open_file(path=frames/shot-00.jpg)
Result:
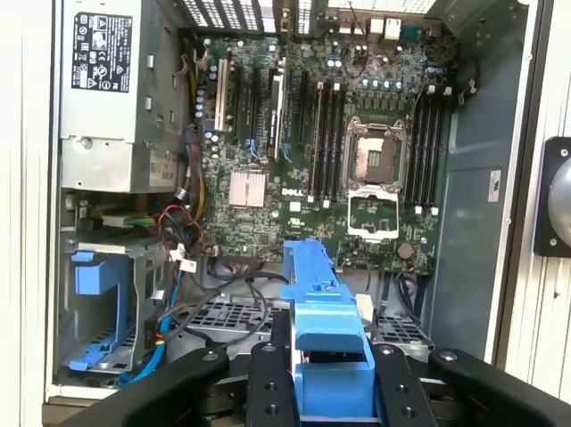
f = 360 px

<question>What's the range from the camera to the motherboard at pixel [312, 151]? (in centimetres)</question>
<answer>45.1 cm</answer>
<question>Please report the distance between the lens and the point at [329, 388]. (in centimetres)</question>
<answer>9.7 cm</answer>
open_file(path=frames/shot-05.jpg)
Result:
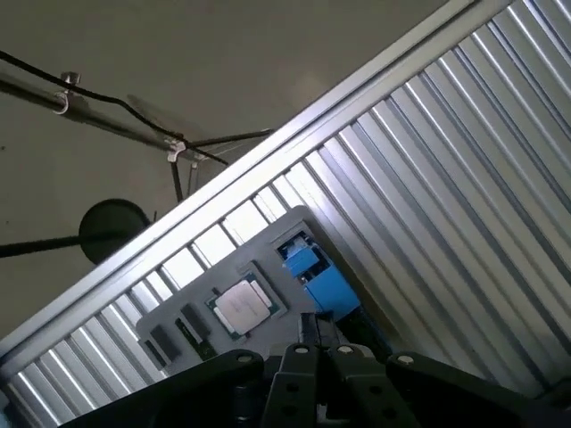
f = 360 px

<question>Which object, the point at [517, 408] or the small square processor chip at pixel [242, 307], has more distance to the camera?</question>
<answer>The small square processor chip at pixel [242, 307]</answer>
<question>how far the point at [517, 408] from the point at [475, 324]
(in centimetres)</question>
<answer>29.6 cm</answer>
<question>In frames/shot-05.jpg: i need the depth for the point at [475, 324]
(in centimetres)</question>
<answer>34.4 cm</answer>
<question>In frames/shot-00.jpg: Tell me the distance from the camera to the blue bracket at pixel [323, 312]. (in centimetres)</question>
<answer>11.1 cm</answer>
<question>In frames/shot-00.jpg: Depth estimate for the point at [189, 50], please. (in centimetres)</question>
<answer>41.2 cm</answer>
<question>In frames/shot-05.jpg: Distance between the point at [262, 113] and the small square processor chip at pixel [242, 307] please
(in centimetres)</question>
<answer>92.6 cm</answer>
